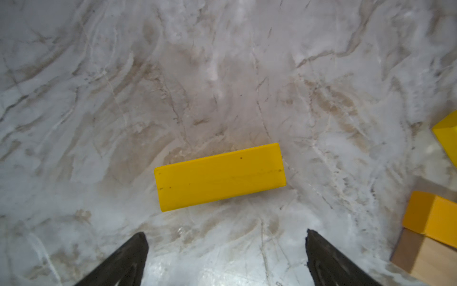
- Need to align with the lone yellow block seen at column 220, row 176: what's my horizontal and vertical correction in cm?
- To face the lone yellow block seen at column 220, row 176 head-on, the hand should translate 0 cm to the left and 2 cm up.
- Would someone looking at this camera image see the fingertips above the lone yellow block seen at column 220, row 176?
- No.
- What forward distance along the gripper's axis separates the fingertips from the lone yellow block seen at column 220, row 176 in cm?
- Moving straight along its axis, the tool tip reaches the level of the lone yellow block seen at column 220, row 176 after 3 cm.
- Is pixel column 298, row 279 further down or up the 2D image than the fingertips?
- Pixel column 298, row 279 is further down in the 2D image.
